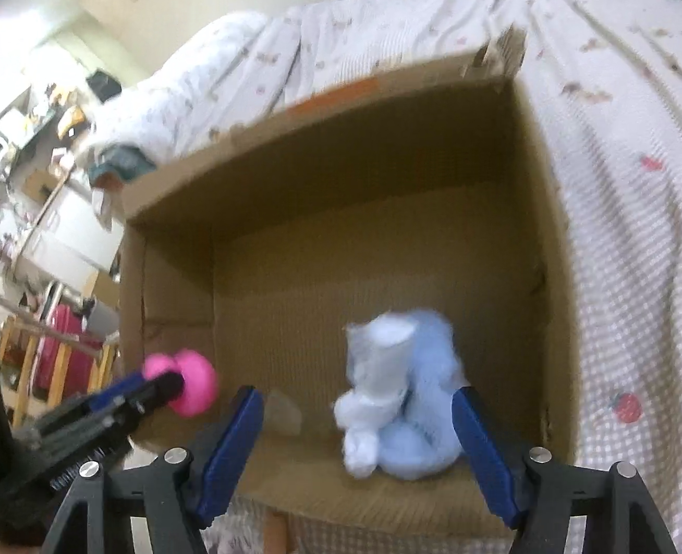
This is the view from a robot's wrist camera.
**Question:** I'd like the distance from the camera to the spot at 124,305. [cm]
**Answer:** 21.4cm.

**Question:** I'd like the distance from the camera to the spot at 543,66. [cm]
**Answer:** 29.6cm.

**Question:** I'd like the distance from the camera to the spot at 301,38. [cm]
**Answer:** 72.4cm.

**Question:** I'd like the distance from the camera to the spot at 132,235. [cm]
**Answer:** 22.7cm.

